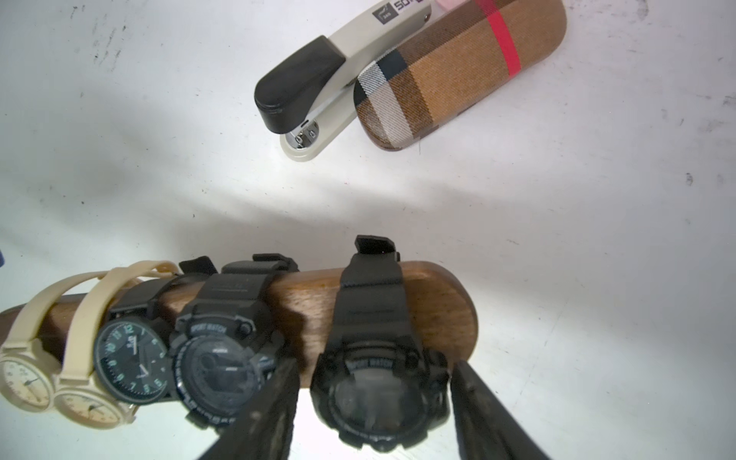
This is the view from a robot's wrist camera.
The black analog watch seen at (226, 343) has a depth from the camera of 9.8 cm.
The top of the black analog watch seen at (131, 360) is 10.2 cm above the table.
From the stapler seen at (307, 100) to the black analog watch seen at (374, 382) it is 16.0 cm.
